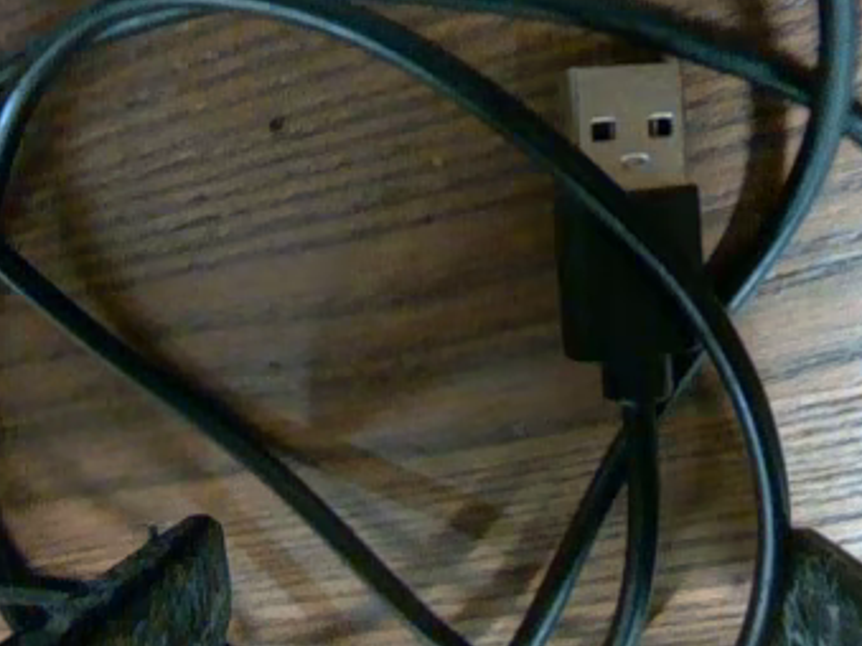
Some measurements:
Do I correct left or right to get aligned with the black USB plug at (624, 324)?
Right.
